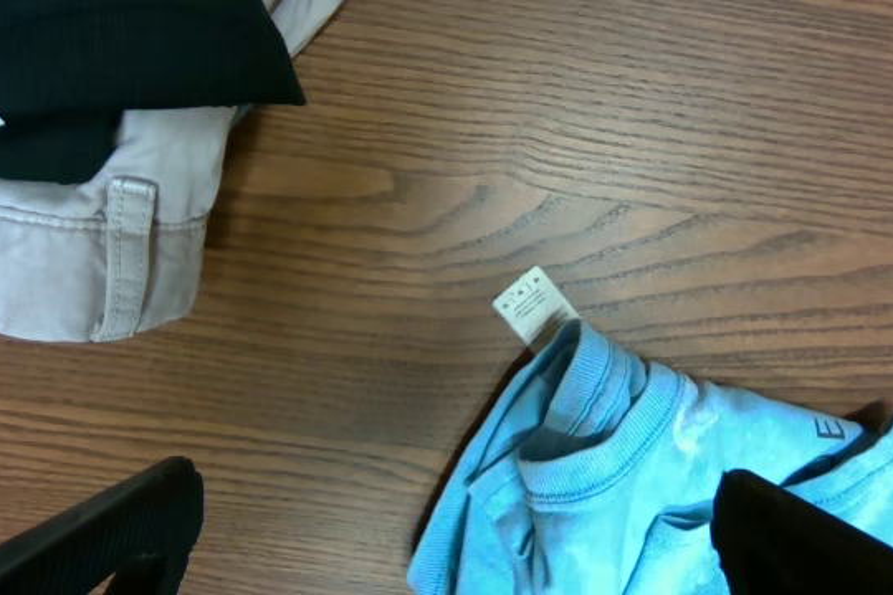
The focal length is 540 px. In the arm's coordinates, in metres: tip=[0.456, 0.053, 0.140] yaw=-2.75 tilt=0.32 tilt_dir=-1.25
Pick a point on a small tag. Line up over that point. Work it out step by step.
Small tag: at (534, 308)
Going straight down, the gripper lands at: (452, 330)
Offset right in the picture ≈ 0.036 m
Offset up in the picture ≈ 0.010 m
Picture right, in the arm's axes = (cos(yaw), sin(yaw)) = (cos(-2.75), sin(-2.75)) = (-0.924, -0.382)
Picture up, in the arm's axes = (-sin(yaw), cos(yaw)) = (0.382, -0.924)
Move = offset right * picture right + offset up * picture up = 0.036 * (-0.924, -0.382) + 0.010 * (0.382, -0.924) = (-0.029, -0.023) m
Target = tip + move = (0.456, 0.053) + (-0.029, -0.023) = (0.427, 0.030) m
Length of the move = sqrt((-0.029)^2 + (-0.023)^2) = 0.037 m
Lined up to begin with (within 0.02 m)? 0.037 >= 0.02, so no
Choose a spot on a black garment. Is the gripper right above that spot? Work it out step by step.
Black garment: at (60, 63)
Going straight down, the gripper lands at: (452, 330)
Offset right in the picture ≈ -0.087 m
Offset up in the picture ≈ 0.080 m
Picture right, in the arm's axes = (cos(yaw), sin(yaw)) = (cos(-2.75), sin(-2.75)) = (-0.924, -0.382)
Picture up, in the arm's axes = (-sin(yaw), cos(yaw)) = (0.382, -0.924)
Move = offset right * picture right + offset up * picture up = -0.087 * (-0.924, -0.382) + 0.080 * (0.382, -0.924) = (0.111, -0.041) m
Target = tip + move = (0.456, 0.053) + (0.111, -0.041) = (0.567, 0.012) m
Length of the move = sqrt(0.111^2 + (-0.041)^2) = 0.118 m
Lined up (within 0.02 m)? 0.118 >= 0.02, so no
